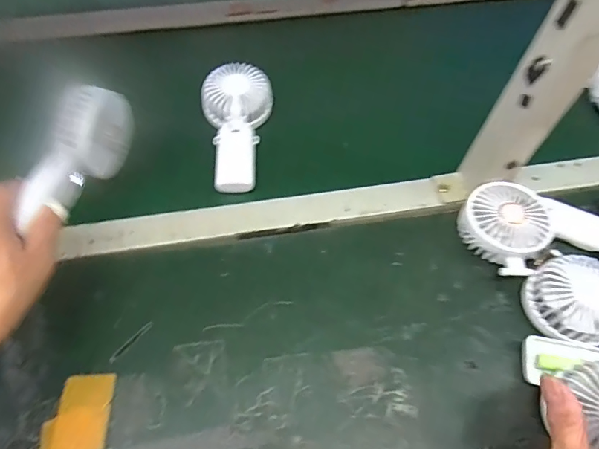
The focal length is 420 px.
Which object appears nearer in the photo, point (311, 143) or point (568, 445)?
point (568, 445)

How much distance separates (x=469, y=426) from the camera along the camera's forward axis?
0.373 m

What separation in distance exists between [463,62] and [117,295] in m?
0.598

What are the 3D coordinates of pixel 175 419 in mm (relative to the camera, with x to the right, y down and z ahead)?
(-112, 176, 363)

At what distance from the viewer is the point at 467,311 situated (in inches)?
17.08

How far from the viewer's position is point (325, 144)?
2.236 ft

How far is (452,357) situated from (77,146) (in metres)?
0.409

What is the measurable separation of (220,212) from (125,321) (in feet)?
0.504

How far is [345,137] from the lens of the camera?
2.248ft

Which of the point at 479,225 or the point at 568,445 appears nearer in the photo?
the point at 568,445

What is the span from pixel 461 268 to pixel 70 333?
0.409 meters

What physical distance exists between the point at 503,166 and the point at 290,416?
337 millimetres

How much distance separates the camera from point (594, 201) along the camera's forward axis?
51.3 cm

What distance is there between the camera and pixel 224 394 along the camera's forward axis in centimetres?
37.8

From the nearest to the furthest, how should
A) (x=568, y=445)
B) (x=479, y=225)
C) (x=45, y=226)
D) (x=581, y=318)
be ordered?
(x=568, y=445) < (x=45, y=226) < (x=581, y=318) < (x=479, y=225)

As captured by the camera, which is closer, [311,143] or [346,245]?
[346,245]

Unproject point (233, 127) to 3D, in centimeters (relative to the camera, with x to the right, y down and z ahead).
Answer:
(-8.2, -11.9, 51.9)

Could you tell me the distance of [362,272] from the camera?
1.473 ft

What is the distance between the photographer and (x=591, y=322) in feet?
1.279

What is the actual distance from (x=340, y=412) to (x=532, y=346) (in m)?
0.195

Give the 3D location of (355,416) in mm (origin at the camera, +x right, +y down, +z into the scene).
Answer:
(51, 174, 372)

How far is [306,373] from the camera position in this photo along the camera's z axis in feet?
1.285

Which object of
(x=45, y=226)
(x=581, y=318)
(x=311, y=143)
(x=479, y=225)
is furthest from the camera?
(x=311, y=143)
